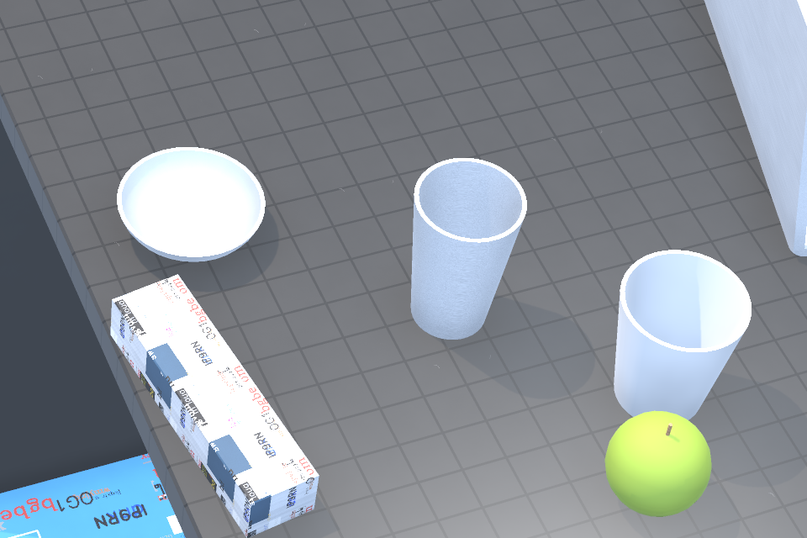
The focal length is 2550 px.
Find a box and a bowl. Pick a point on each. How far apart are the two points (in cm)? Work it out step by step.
Box: at (213, 406), depth: about 160.1 cm
Bowl: at (191, 203), depth: about 175.5 cm
Difference in the image plane: about 13.4 cm
Depth difference = 175.5 - 160.1 = 15.4 cm
Total distance = sqrt(difference in the image plane^2 + depth difference^2) = sqrt(13.4^2 + 15.4^2) = 20.4 cm
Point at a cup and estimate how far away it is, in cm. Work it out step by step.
Position in the image: (677, 316)
Edges: (678, 414), (688, 251)
Span in pixels = sqrt((688 - 678)^2 + (414 - 251)^2) = 163 px
Physical span: about 10.6 cm
Depth = focal length * physical span / span in pixels = 2550 * 10.6 / 163 = 165.8 cm
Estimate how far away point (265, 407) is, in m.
1.606
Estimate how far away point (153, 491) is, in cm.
271.2
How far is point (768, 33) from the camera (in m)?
1.749
